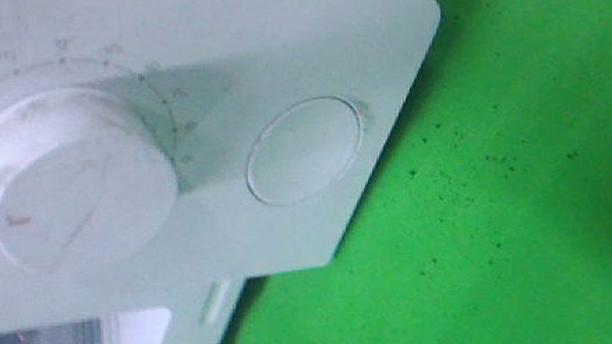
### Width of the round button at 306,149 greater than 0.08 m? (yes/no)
no

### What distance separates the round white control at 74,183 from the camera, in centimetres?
13.0 cm

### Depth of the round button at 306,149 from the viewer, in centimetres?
17.8 cm

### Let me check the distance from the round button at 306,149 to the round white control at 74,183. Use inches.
2.5 in

